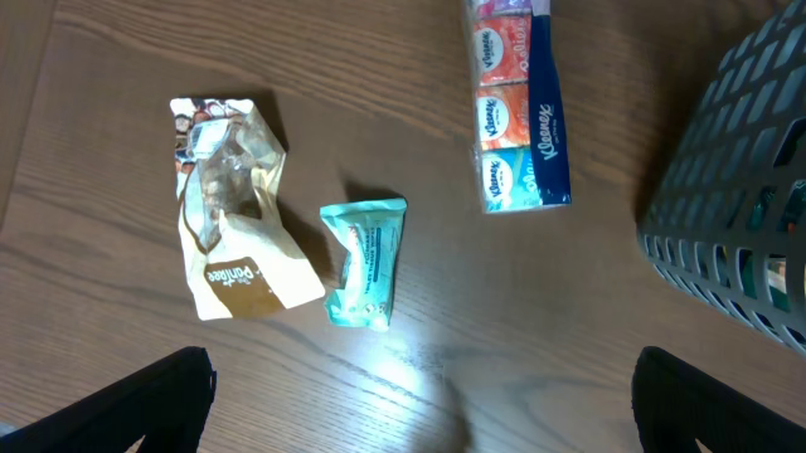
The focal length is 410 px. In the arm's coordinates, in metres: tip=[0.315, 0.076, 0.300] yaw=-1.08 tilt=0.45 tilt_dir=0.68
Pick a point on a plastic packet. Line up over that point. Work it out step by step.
Plastic packet: at (519, 149)
Where the gripper would land: (431, 255)
Error right in the image ≈ 0.073 m
Error up in the image ≈ 0.096 m
Image right, in the arm's axes = (cos(yaw), sin(yaw)) = (cos(-1.08), sin(-1.08)) = (0.471, -0.882)
Image up, in the arm's axes = (-sin(yaw), cos(yaw)) = (0.882, 0.471)
Move = error right × image right + error up × image up = 0.073 × (0.471, -0.882) + 0.096 × (0.882, 0.471) = (0.119, -0.019) m
Target = tip + move = (0.315, 0.076) + (0.119, -0.019) = (0.434, 0.057) m
Distance to move = √(0.119² + (-0.019)²) = 0.121 m
Lined up already (within 0.02 m)? 0.121 ≥ 0.02, so no
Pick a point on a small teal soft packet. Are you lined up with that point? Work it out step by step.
Small teal soft packet: at (365, 222)
Where the gripper would land: (431, 255)
Error right in the image ≈ -0.058 m
Error up in the image ≈ 0.033 m
Image right, in the arm's axes = (cos(yaw), sin(yaw)) = (cos(-1.08), sin(-1.08)) = (0.471, -0.882)
Image up, in the arm's axes = (-sin(yaw), cos(yaw)) = (0.882, 0.471)
Move = error right × image right + error up × image up = -0.058 × (0.471, -0.882) + 0.033 × (0.882, 0.471) = (0.002, 0.067) m
Target = tip + move = (0.315, 0.076) + (0.002, 0.067) = (0.317, 0.143) m
Distance to move = √(0.002² + 0.067²) = 0.067 m
Lined up (within 0.02 m)? 0.067 ≥ 0.02, so no
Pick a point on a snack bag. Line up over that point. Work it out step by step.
Snack bag: at (249, 274)
Where the gripper would land: (431, 255)
Error right in the image ≈ -0.169 m
Error up in the image ≈ -0.017 m
Image right, in the arm's axes = (cos(yaw), sin(yaw)) = (cos(-1.08), sin(-1.08)) = (0.471, -0.882)
Image up, in the arm's axes = (-sin(yaw), cos(yaw)) = (0.882, 0.471)
Move = error right × image right + error up × image up = -0.169 × (0.471, -0.882) + (-0.017) × (0.882, 0.471) = (-0.095, 0.141) m
Target = tip + move = (0.315, 0.076) + (-0.095, 0.141) = (0.220, 0.217) m
Distance to move = √((-0.095)² + 0.141²) = 0.170 m
Lined up already (within 0.02 m)? 0.170 ≥ 0.02, so no
